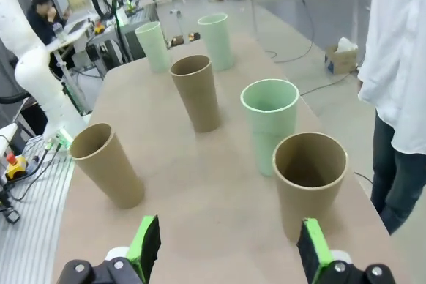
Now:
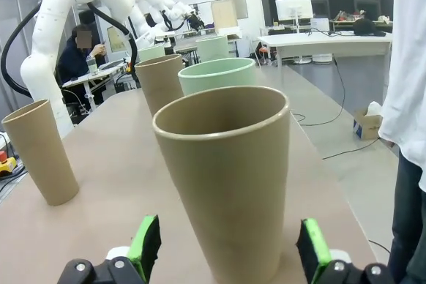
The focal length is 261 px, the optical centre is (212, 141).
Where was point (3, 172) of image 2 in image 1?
[17, 173]
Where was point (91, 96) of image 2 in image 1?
[64, 63]
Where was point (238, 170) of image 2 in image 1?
[326, 197]
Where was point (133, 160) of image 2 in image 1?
[178, 152]
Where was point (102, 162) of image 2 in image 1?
[148, 156]
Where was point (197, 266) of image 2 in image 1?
[272, 232]
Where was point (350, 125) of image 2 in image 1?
[322, 60]
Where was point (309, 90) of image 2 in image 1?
[276, 25]
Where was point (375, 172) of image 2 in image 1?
[349, 106]
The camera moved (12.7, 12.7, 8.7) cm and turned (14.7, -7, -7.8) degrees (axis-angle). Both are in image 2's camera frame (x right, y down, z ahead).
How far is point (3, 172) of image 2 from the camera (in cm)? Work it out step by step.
Same point in image 1: (17, 173)
Lens distortion: too large to triangulate
Depth by eye ≈ 80.4 cm
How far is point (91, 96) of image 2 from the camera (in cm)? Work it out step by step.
Same point in image 1: (64, 63)
Lens distortion: too large to triangulate
Depth by eye ≈ 254.5 cm
